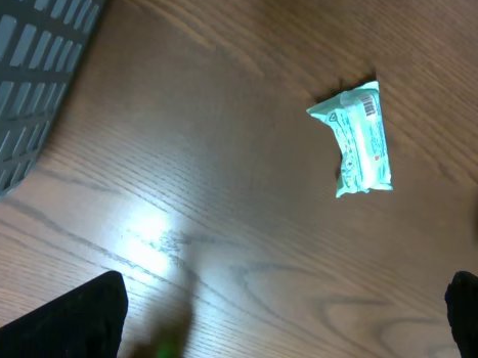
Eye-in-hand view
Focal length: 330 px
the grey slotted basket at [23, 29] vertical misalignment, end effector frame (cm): up by 6
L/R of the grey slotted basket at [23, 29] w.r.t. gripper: left
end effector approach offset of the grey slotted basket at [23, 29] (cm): 14
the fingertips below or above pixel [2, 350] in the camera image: above
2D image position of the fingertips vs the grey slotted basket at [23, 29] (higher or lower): lower
